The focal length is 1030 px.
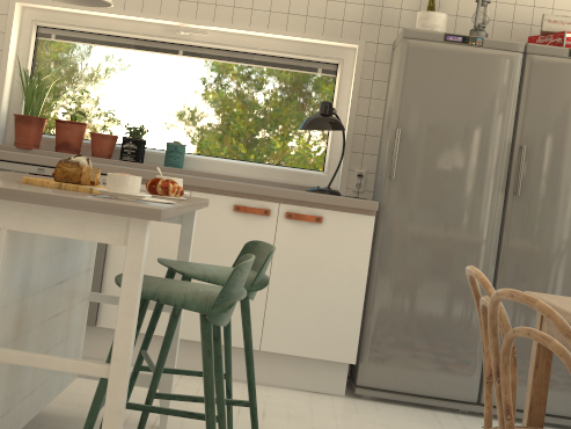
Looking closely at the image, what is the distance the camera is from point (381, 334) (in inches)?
192

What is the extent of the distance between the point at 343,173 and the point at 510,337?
333 centimetres

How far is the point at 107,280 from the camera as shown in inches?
190

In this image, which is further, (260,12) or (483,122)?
(260,12)

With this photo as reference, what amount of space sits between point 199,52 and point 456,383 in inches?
85.9

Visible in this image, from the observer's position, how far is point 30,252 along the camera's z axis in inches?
111

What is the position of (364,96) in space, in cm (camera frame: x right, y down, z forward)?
(41, -61, 536)

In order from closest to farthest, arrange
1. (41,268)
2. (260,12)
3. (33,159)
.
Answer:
(41,268)
(33,159)
(260,12)

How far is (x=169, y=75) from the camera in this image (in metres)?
5.53

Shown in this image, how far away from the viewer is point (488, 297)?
2.56 metres

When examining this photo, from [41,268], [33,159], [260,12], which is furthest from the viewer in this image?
[260,12]

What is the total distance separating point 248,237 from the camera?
4.82 m

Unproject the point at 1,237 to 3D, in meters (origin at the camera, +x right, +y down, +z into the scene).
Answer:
(-0.71, 0.06, 2.54)

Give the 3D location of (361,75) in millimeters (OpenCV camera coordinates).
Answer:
(397, -722, 5351)

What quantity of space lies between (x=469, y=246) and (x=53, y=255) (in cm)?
233

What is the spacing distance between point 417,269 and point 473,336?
0.40 metres

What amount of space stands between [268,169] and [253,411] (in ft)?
7.74

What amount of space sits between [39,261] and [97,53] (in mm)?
2787

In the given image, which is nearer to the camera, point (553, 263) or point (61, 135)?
point (553, 263)

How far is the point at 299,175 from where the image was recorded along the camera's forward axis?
217 inches

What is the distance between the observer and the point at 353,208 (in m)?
4.83

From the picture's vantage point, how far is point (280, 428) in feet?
13.5
